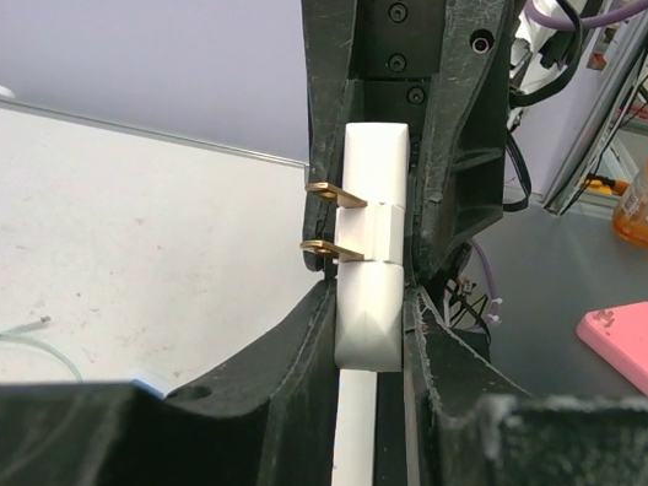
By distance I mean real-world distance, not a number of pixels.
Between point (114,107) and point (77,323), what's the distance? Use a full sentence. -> As the crow flies, point (114,107) to point (77,323) is 45cm.
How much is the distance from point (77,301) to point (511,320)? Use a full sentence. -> Between point (77,301) and point (511,320), the distance is 52cm.
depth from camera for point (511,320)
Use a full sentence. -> From the viewpoint of this photo, point (511,320) is 68cm away.
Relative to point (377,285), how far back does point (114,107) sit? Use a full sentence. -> Along the optical axis, point (114,107) lies beyond point (377,285) by 78cm.
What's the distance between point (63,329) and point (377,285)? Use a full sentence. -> Point (377,285) lies at a distance from point (63,329) of about 55cm.
